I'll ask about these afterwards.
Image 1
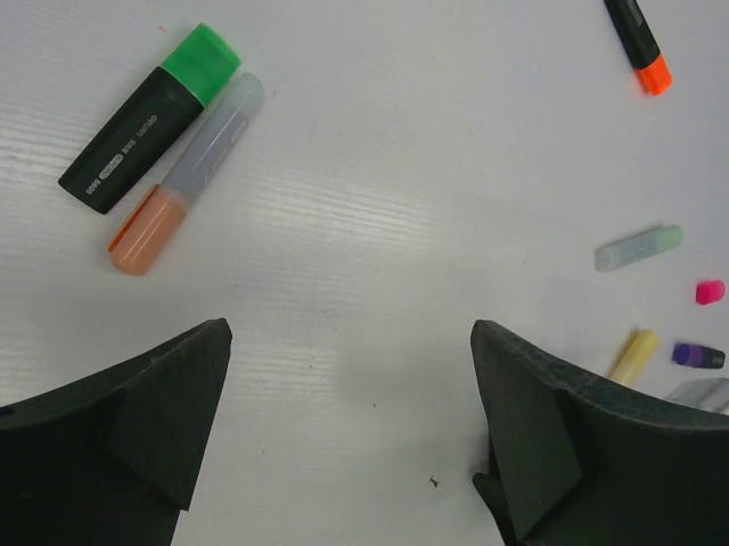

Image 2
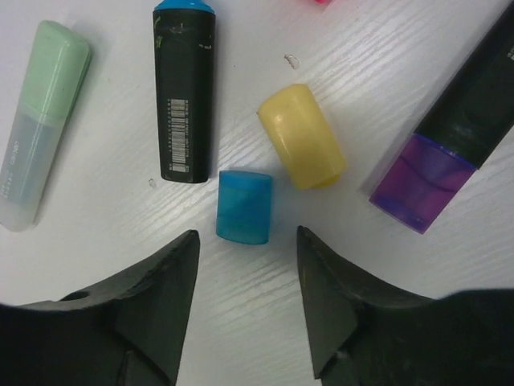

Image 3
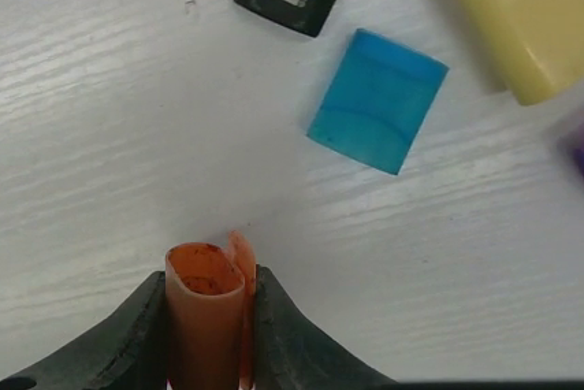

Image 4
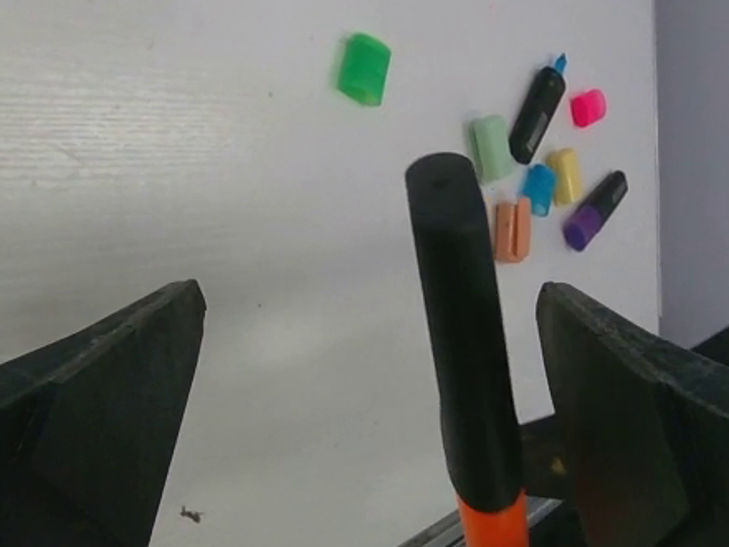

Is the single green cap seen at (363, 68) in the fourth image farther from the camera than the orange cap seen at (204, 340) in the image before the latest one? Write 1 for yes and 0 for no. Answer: 1
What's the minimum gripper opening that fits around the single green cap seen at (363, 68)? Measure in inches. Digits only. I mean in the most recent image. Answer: 1.0
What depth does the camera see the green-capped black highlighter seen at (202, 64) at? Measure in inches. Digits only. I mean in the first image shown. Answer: 8.5
